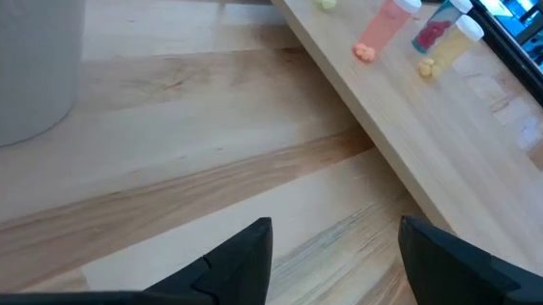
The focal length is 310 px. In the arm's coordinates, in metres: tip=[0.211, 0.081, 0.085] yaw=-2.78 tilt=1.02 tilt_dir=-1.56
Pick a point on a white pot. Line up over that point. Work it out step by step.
White pot: at (39, 24)
Going straight down, the gripper lands at: (242, 291)
Offset right in the picture ≈ -0.121 m
Offset up in the picture ≈ 0.081 m
Picture right, in the arm's axes = (cos(yaw), sin(yaw)) = (cos(-2.78), sin(-2.78)) = (-0.935, -0.354)
Picture up, in the arm's axes = (-sin(yaw), cos(yaw)) = (0.354, -0.935)
Move = offset right * picture right + offset up * picture up = -0.121 * (-0.935, -0.354) + 0.081 * (0.354, -0.935) = (0.142, -0.033) m
Goal = tip + move = (0.211, 0.081) + (0.142, -0.033) = (0.353, 0.048) m
Distance to move = sqrt(0.142^2 + (-0.033)^2) = 0.146 m
Lined up before the move (within 0.02 m)? 0.146 >= 0.02, so no
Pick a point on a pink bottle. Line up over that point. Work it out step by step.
Pink bottle: at (378, 40)
Going straight down, the gripper lands at: (242, 291)
Offset right in the picture ≈ 0.076 m
Offset up in the picture ≈ 0.206 m
Picture right, in the arm's axes = (cos(yaw), sin(yaw)) = (cos(-2.78), sin(-2.78)) = (-0.935, -0.354)
Picture up, in the arm's axes = (-sin(yaw), cos(yaw)) = (0.354, -0.935)
Move = offset right * picture right + offset up * picture up = 0.076 * (-0.935, -0.354) + 0.206 * (0.354, -0.935) = (0.002, -0.220) m
Goal = tip + move = (0.211, 0.081) + (0.002, -0.220) = (0.213, -0.139) m
Distance to move = sqrt(0.002^2 + (-0.220)^2) = 0.220 m
Lined up before the move (within 0.02 m)? 0.220 >= 0.02, so no
